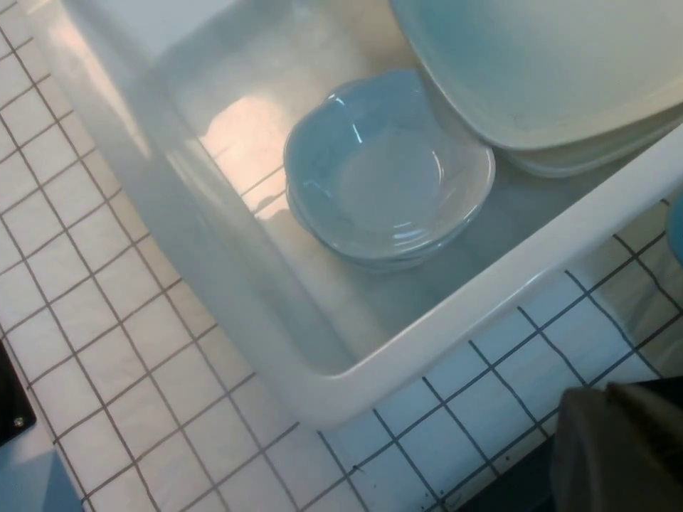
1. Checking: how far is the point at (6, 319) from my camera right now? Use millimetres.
509
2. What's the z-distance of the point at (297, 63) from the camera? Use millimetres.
523
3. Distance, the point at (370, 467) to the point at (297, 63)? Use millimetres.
315
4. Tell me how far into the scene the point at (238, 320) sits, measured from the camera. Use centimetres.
32.0
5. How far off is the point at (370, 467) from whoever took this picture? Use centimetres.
41.4
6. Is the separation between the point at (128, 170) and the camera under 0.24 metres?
No
